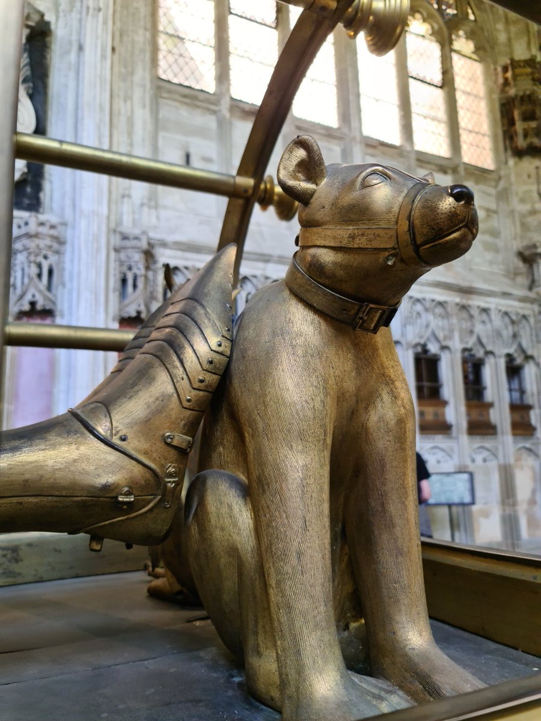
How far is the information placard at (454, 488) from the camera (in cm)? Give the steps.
Edges: (430, 488), (474, 488)
True size: about 29.3 cm
Apparent size = 474 - 430 = 44 px
Focal length: about 550 px
Depth = focal length * true size / apparent size = 550 * 29.3 / 44 = 366.2 cm
